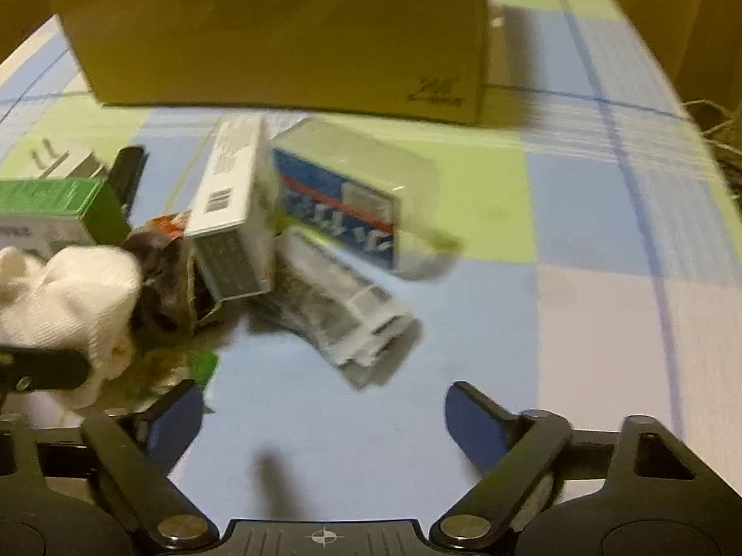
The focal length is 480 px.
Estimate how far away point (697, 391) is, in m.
0.181
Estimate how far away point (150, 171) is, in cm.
33.0
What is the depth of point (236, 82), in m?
0.339
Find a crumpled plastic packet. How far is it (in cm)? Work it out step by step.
Position in the image: (343, 317)
Edge pixels: (277, 264), (401, 363)
Size in pixels = √((401 - 277)² + (363 - 264)²) = 159 px
Physical size ≈ 7.5 cm
Depth = focal length × physical size / size in pixels = 480 × 7.5 / 159 = 22.6 cm
